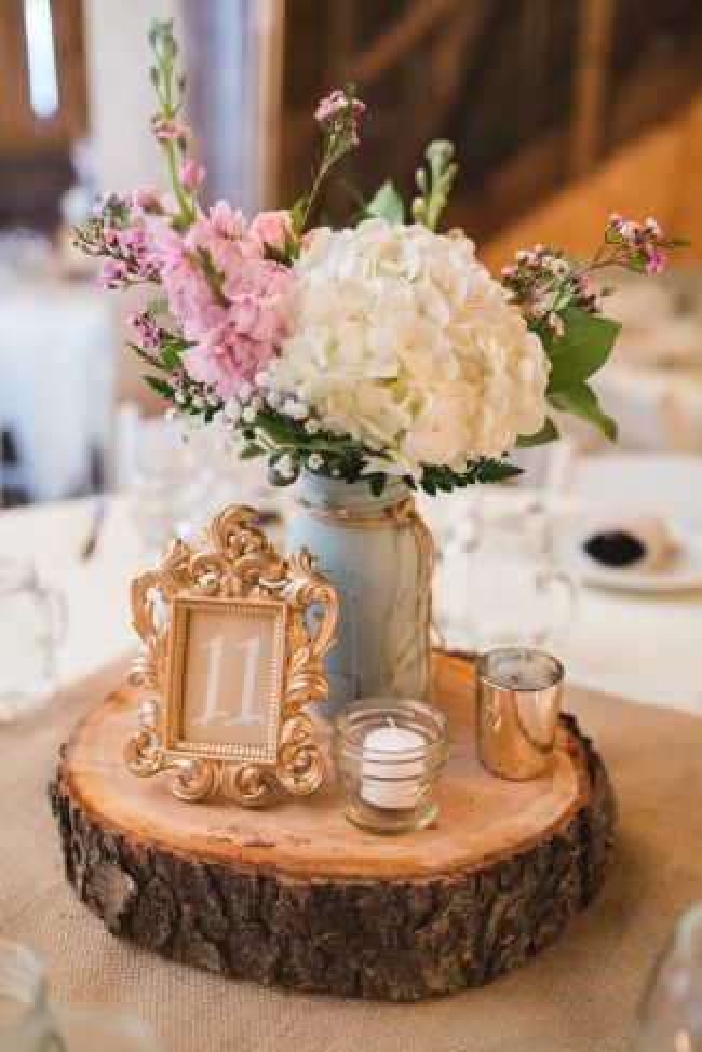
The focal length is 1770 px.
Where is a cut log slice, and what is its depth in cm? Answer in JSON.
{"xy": [340, 869], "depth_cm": 91.2}
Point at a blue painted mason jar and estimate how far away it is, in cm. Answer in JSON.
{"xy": [370, 586], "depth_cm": 100.1}
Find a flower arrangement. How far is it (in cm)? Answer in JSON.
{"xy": [357, 316], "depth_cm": 89.8}
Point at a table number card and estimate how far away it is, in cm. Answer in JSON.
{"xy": [230, 666], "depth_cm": 96.4}
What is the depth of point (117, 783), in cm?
99.1
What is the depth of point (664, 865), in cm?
100.8
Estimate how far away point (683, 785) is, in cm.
108.5
